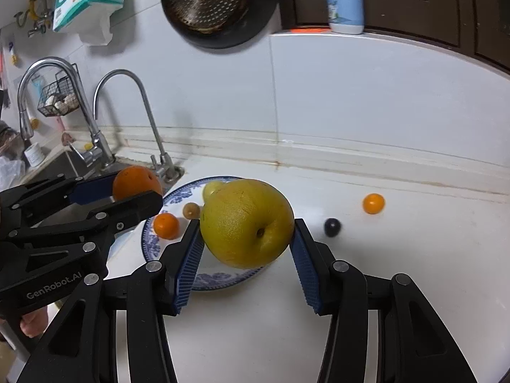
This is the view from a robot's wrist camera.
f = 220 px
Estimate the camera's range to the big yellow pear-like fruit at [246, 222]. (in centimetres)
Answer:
9.6
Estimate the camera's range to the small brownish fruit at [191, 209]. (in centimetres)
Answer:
33.0
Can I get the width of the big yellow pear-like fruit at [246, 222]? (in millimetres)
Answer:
47
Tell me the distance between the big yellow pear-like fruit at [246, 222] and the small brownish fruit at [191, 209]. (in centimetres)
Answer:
25.2
